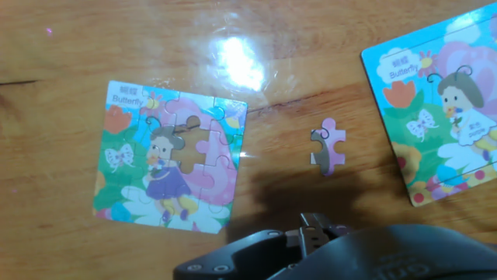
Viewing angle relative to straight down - 3°
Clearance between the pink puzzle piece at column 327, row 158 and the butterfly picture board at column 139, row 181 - 0.06 m
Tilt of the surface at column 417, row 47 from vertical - 90°
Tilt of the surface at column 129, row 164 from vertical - 89°
